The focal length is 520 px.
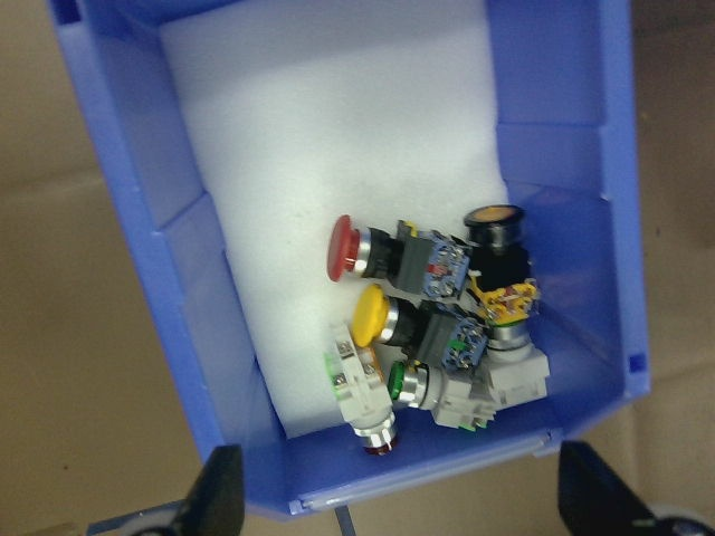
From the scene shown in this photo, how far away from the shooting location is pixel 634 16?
0.323 metres

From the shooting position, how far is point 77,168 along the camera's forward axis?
308mm

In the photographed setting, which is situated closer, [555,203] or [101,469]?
[555,203]

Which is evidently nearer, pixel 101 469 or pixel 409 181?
pixel 409 181

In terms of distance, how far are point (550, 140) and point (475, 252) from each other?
0.075 meters

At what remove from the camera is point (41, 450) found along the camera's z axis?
1.160 ft

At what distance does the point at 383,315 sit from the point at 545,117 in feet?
0.442

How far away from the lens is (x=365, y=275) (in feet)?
0.958

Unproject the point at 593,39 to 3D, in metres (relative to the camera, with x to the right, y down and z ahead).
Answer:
(0.093, -0.092, 0.207)

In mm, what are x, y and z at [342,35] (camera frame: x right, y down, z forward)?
(-11, -130, 289)

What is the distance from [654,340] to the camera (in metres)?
0.388

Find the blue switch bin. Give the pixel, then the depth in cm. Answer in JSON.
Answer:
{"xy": [559, 133], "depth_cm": 24.5}

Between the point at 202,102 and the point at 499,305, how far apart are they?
20.3cm

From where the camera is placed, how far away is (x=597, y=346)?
0.833 feet

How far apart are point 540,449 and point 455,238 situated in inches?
5.39

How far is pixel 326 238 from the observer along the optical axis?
0.315m

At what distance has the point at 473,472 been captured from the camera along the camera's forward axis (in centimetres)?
40.0

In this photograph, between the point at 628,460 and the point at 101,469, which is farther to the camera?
the point at 628,460
